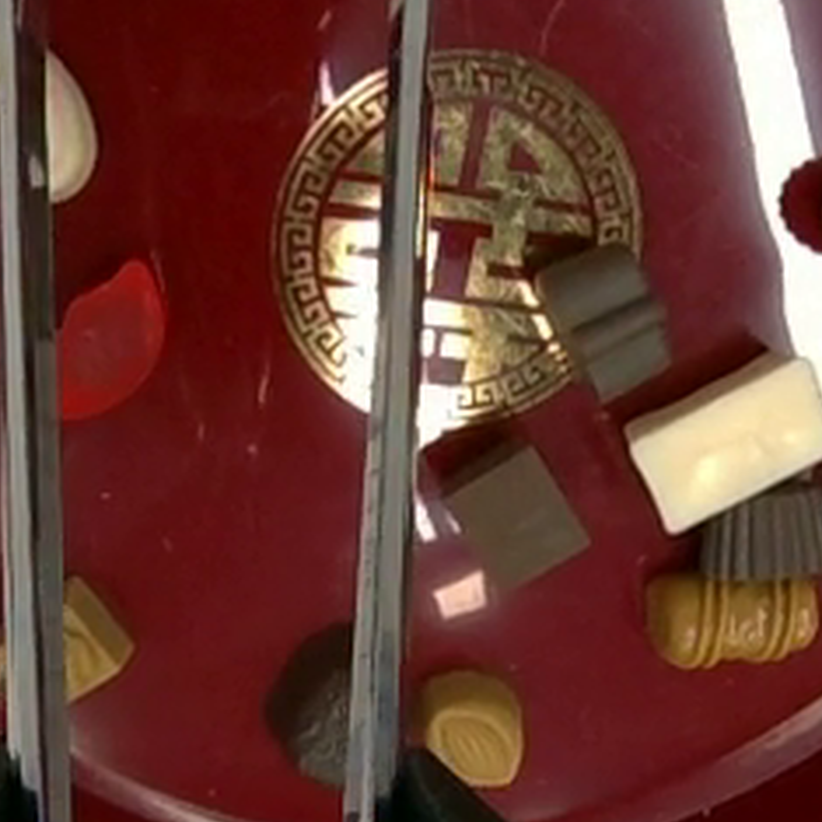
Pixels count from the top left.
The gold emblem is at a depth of 25.4 cm.
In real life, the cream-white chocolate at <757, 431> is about 3.6 cm long.
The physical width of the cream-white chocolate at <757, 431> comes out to 2.2 cm.
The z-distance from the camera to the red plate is 24.4 cm.
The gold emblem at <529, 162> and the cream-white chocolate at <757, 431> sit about 6.6 cm from each other.
